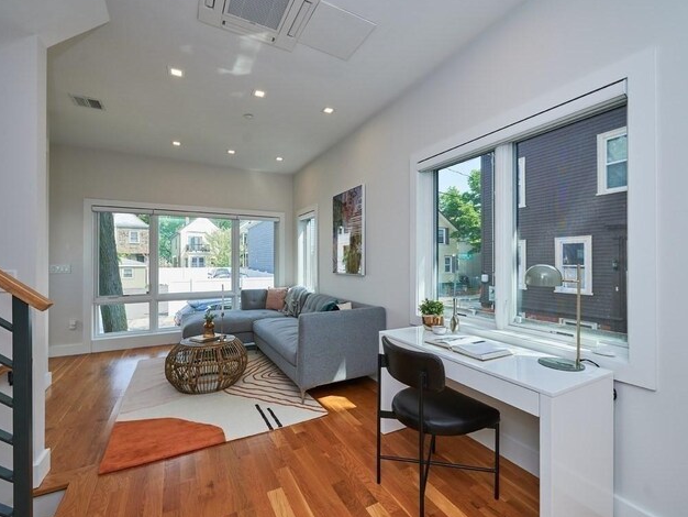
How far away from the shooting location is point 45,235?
78.9 inches

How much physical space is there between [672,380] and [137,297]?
18.2 ft

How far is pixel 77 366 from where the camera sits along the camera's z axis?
381 cm

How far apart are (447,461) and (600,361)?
1.09 meters

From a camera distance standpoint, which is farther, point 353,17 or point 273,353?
point 273,353

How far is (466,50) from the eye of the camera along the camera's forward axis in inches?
89.1

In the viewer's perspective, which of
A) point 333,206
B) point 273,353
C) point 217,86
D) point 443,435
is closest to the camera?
point 443,435

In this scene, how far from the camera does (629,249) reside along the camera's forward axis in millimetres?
1442

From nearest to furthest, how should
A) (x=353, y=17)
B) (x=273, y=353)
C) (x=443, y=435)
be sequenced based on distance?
(x=443, y=435) < (x=353, y=17) < (x=273, y=353)

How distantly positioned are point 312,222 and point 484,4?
12.0ft

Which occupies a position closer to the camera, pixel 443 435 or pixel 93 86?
pixel 443 435

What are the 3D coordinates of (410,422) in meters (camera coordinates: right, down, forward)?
(0.34, 0.84, 1.64)

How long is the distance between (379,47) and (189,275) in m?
4.23

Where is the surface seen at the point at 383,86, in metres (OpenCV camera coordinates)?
(0.35, -1.52, 2.81)

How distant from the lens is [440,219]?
2.73 metres

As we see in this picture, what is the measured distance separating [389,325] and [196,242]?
11.6ft

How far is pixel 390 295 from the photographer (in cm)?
311

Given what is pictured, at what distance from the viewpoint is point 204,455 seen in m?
2.09

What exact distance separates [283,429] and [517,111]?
2.68m

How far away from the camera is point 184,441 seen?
222 cm

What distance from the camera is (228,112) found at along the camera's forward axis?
332cm

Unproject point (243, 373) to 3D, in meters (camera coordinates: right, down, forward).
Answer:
(-1.06, 1.21, 3.40)
